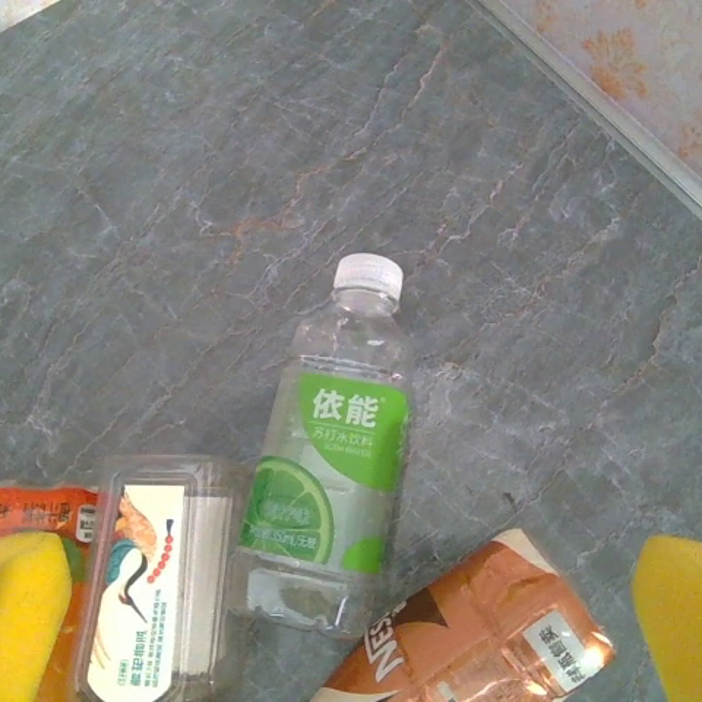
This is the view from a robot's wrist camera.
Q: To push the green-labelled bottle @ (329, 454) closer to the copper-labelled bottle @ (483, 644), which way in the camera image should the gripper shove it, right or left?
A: Right
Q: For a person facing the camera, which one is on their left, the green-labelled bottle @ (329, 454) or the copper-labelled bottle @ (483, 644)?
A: The copper-labelled bottle
